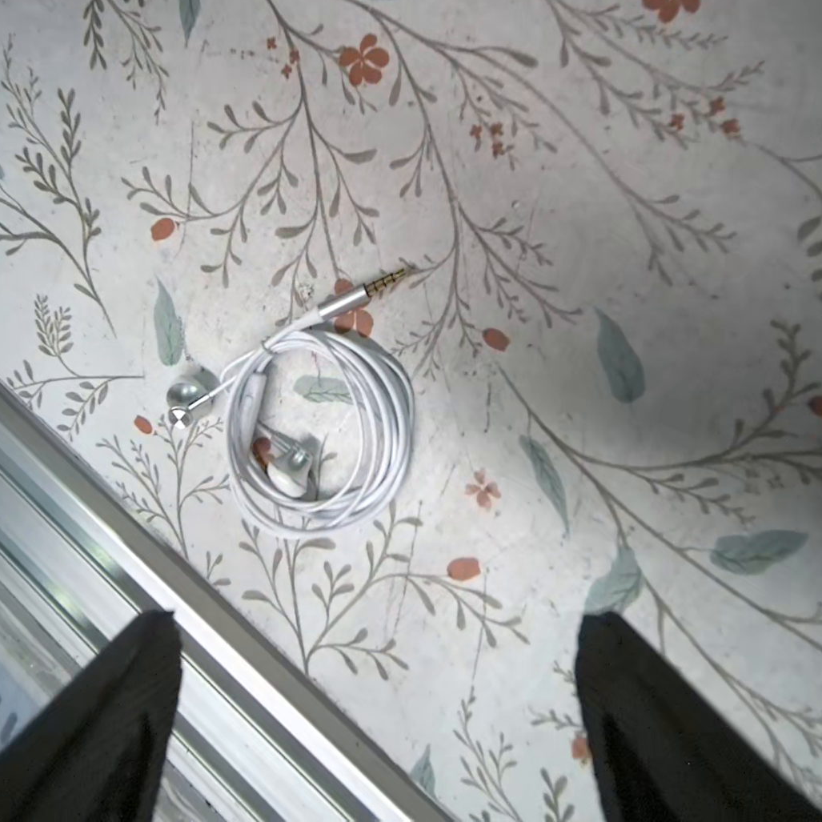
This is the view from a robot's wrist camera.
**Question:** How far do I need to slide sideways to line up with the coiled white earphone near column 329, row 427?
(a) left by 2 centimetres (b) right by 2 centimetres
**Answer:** a

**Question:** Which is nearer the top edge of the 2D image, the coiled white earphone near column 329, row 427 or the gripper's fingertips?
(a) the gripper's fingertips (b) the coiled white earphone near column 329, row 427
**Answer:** b

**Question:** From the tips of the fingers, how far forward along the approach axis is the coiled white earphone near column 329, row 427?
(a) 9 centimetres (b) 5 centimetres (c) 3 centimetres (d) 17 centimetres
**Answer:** a

